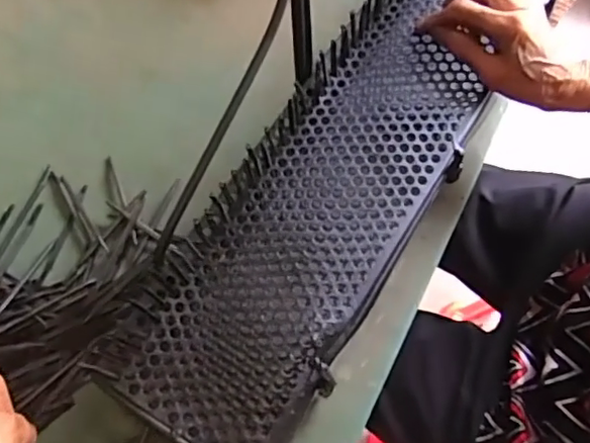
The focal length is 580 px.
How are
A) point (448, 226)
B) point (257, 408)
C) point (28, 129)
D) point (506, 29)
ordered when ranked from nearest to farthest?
point (257, 408) → point (506, 29) → point (448, 226) → point (28, 129)

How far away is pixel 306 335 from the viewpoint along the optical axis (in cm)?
43.7

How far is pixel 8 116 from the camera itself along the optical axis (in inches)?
24.02

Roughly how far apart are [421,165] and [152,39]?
1.115 feet

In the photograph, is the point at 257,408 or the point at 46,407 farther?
the point at 46,407

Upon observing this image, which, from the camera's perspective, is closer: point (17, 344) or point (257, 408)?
point (257, 408)

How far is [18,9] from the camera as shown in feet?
2.12

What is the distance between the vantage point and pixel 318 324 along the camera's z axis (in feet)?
1.44

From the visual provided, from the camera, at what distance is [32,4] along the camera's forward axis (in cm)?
64.5

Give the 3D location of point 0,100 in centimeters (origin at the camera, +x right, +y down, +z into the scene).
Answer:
(-31.3, -12.9, 61.6)

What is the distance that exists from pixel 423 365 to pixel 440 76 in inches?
10.81

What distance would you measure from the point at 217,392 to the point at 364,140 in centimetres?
23.1

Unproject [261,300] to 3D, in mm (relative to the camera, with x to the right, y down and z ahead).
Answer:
(-26, 60, 451)

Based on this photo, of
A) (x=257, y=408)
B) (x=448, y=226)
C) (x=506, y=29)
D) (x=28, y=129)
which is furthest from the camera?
(x=28, y=129)

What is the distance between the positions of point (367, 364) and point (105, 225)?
0.890ft

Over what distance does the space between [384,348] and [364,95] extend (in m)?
0.22

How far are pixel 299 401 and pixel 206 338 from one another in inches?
3.30

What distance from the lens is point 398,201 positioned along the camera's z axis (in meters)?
0.47

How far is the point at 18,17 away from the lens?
0.64m

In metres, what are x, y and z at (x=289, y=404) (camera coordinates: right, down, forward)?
(-0.004, 0.128, 0.417)

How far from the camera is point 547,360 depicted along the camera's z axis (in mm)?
473

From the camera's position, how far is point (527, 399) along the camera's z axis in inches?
20.52

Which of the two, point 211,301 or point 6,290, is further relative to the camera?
point 6,290
